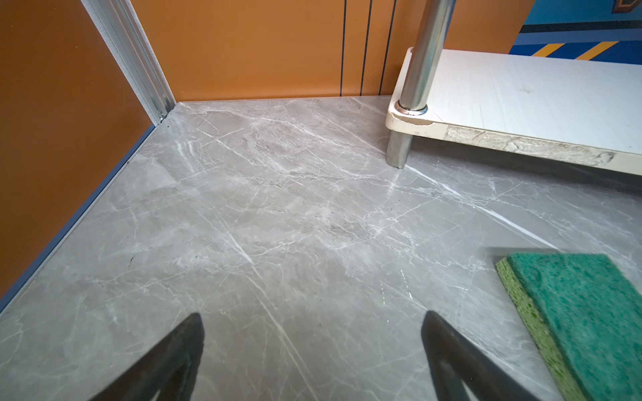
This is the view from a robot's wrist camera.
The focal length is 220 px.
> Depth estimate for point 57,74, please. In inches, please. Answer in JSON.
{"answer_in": 10.1}
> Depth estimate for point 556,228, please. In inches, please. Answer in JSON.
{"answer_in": 8.0}
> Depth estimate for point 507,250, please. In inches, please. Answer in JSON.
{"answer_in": 7.5}
